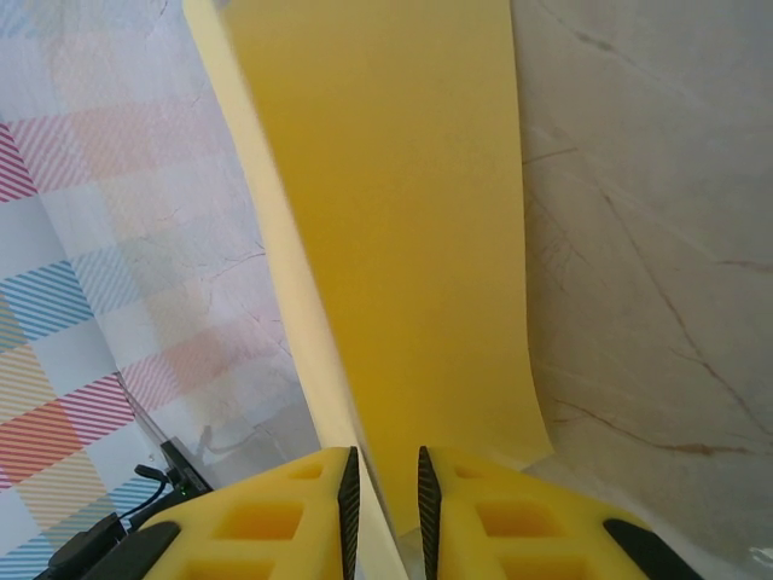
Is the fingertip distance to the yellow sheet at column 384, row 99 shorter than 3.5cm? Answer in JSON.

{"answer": false}

